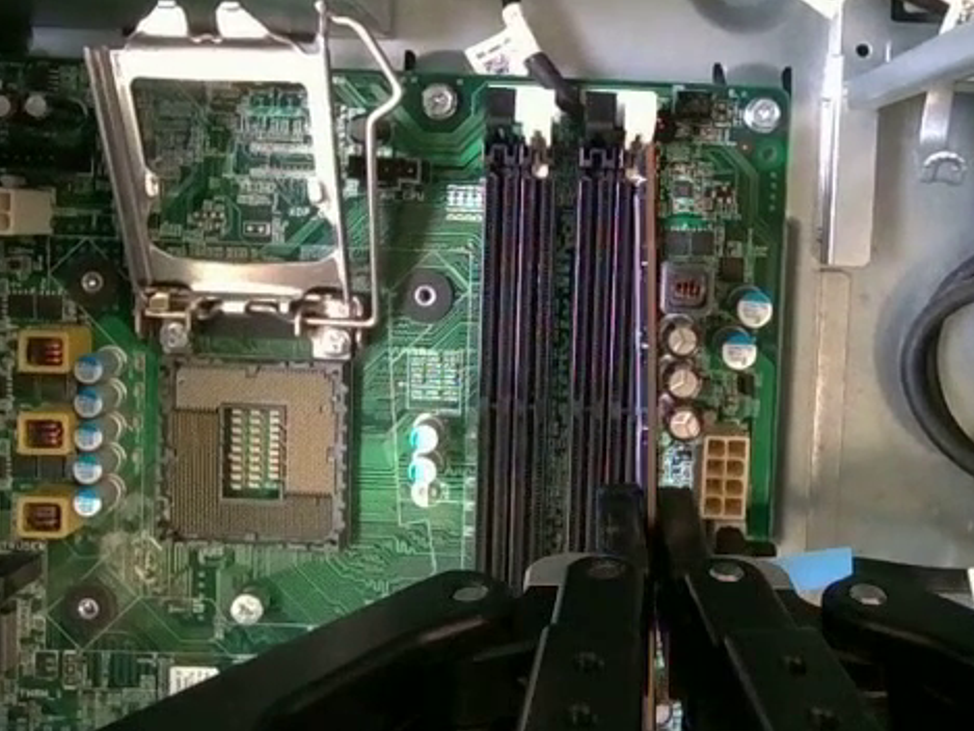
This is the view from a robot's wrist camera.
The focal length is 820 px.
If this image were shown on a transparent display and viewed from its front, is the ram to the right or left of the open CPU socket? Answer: right
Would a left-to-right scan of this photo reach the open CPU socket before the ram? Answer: yes
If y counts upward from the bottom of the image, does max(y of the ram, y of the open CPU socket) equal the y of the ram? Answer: yes
